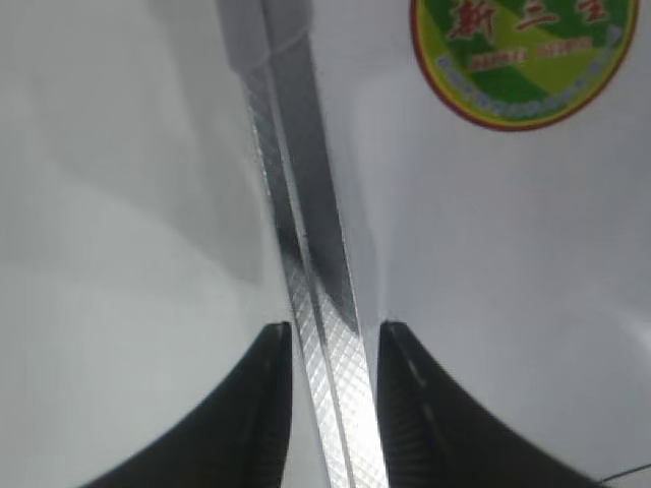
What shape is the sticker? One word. Round
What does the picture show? Two dark gripper fingers are near a long, narrow metallic strip on a pale surface, with a round green and yellow sticker at the top right.
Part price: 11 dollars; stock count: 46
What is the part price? The part price is 11 dollars.
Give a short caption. Gripper over a shiny metallic strip
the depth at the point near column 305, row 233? Approximately 12.8 centimetres
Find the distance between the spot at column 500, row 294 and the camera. Approximately 13.8 centimetres
